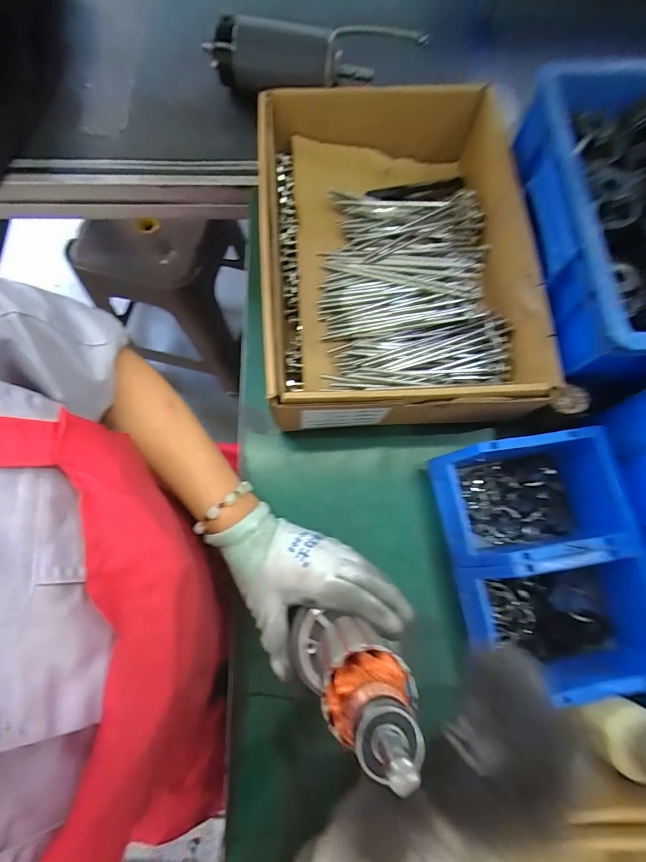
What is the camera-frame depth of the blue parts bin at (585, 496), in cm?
37.8
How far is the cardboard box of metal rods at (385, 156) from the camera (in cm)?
42.8
